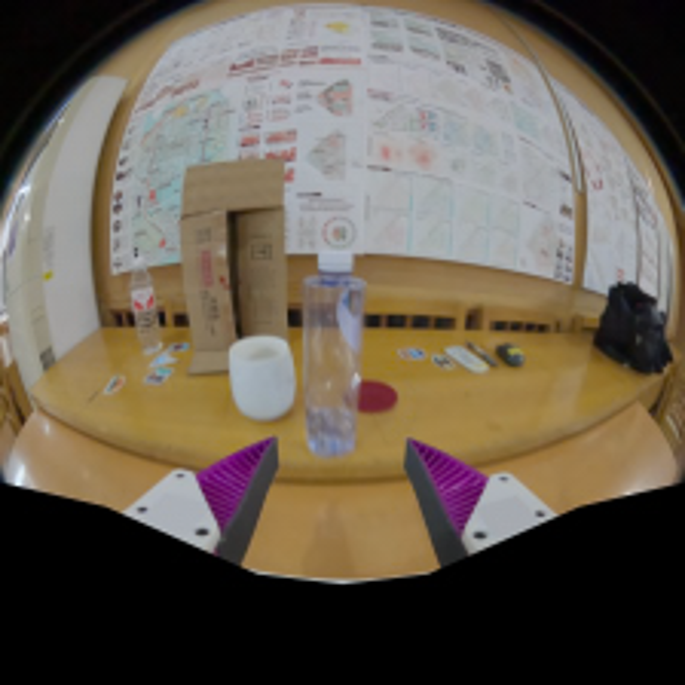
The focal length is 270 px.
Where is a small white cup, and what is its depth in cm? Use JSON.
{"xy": [261, 368], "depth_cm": 31.9}
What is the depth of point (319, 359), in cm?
26.6
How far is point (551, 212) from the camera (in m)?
0.614
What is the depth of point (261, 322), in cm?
58.1
